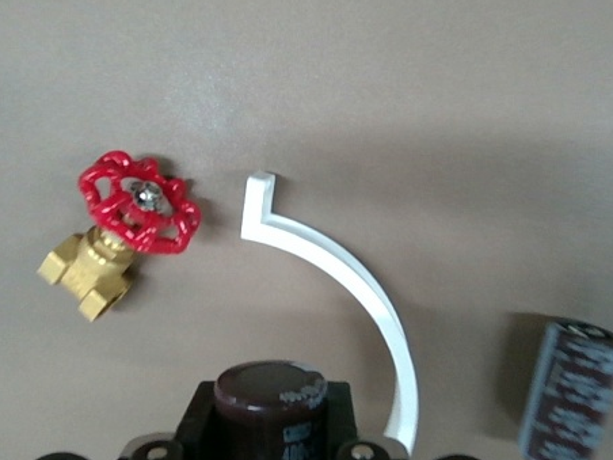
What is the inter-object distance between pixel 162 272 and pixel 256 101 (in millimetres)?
92

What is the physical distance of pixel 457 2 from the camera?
21.6cm

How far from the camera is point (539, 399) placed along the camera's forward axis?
224mm

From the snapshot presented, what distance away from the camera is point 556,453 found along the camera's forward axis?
219 millimetres

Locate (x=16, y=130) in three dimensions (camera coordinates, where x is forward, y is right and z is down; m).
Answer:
(0.246, -0.136, -0.047)

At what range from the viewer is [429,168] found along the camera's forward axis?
0.753 feet

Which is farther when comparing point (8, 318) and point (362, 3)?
point (8, 318)

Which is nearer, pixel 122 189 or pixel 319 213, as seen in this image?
pixel 122 189

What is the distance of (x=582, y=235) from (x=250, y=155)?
5.90 inches

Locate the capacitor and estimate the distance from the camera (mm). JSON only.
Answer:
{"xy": [270, 443], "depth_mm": 129}

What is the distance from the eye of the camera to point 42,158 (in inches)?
9.72

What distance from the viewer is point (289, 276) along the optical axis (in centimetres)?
24.4

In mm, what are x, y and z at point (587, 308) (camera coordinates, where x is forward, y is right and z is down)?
(233, 125, 35)

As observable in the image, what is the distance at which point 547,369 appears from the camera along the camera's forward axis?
0.728 feet

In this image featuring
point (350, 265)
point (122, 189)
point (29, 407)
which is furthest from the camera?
point (29, 407)

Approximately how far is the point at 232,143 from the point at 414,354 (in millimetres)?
128

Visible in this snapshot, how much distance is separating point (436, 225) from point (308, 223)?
5.7 cm

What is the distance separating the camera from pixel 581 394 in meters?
0.213
